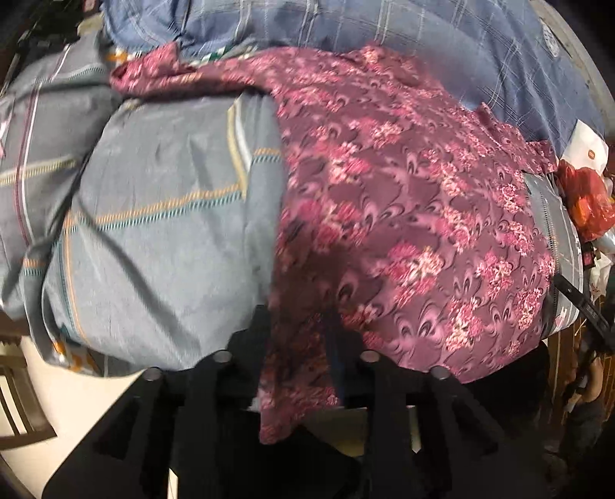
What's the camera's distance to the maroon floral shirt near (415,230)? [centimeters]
about 19.4 cm

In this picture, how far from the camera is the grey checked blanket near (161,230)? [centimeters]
about 17.5 cm

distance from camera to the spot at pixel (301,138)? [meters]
about 0.205 m

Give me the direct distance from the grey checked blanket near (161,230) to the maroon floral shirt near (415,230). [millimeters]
about 221 mm

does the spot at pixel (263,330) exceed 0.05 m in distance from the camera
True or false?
true

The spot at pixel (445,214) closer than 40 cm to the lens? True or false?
true

